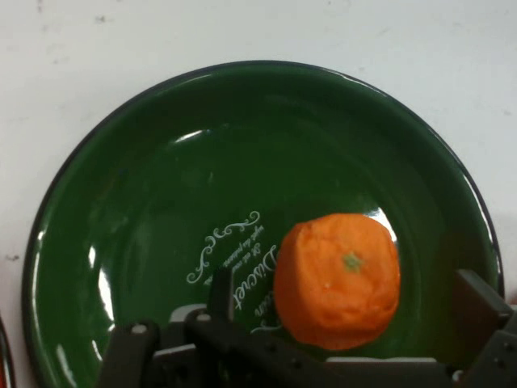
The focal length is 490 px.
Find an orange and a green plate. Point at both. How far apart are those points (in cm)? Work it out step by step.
Orange: pixel (339, 279), depth ≈ 21.7 cm
Green plate: pixel (162, 186), depth ≈ 26.9 cm
Gap in the image plane ≈ 9.8 cm
Depth gap = 26.9 - 21.7 = 5.2 cm
Distance = √(gap in the image plane² + depth gap²) = √(9.8² + 5.2²) = 11.1 cm
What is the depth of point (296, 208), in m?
0.268
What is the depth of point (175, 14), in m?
0.319
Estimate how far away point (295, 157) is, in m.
0.278
